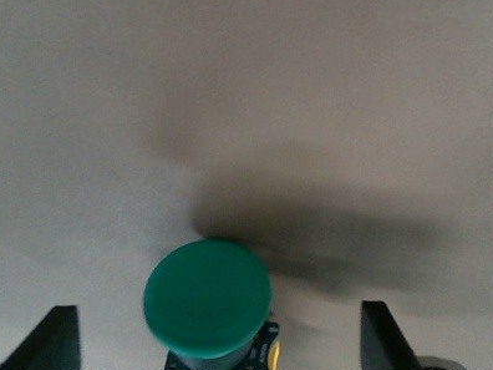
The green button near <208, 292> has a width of 37mm.
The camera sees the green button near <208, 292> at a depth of 143mm.
